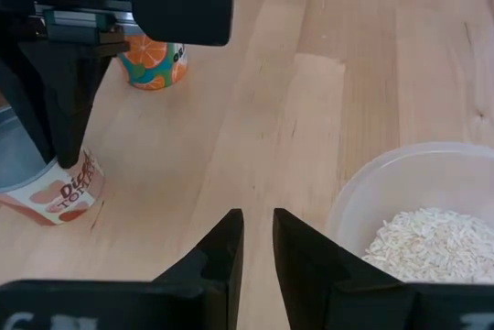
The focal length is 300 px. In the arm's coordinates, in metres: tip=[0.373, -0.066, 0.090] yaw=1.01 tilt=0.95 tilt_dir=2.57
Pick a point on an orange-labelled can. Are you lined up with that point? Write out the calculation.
Orange-labelled can: at (153, 67)
Spot straight below the gripper: (244, 281)
Gap right in the image ≈ -0.073 m
Gap up in the image ≈ 0.165 m
Image right, in the arm's axes = (cos(yaw), sin(yaw)) = (cos(1.01), sin(1.01)) = (0.532, 0.847)
Image up, in the arm's axes = (-sin(yaw), cos(yaw)) = (-0.847, 0.532)
Move = gap right × image right + gap up × image up = -0.073 × (0.532, 0.847) + 0.165 × (-0.847, 0.532) = (-0.179, 0.026) m
Goal = tip + move = (0.373, -0.066) + (-0.179, 0.026) = (0.194, -0.040) m
Distance to move = √((-0.179)² + 0.026²) = 0.181 m
Lined up (within 0.02 m)? 0.181 ≥ 0.02, so no
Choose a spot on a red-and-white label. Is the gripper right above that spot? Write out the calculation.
Red-and-white label: at (59, 194)
Spot straight below the gripper: (244, 281)
Gap right in the image ≈ -0.115 m
Gap up in the image ≈ 0.044 m
Image right, in the arm's axes = (cos(yaw), sin(yaw)) = (cos(1.01), sin(1.01)) = (0.532, 0.847)
Image up, in the arm's axes = (-sin(yaw), cos(yaw)) = (-0.847, 0.532)
Move = gap right × image right + gap up × image up = -0.115 × (0.532, 0.847) + 0.044 × (-0.847, 0.532) = (-0.098, -0.074) m
Goal = tip + move = (0.373, -0.066) + (-0.098, -0.074) = (0.275, -0.140) m
Distance to move = √((-0.098)² + (-0.074)²) = 0.123 m
Lined up (within 0.02 m)? 0.123 ≥ 0.02, so no
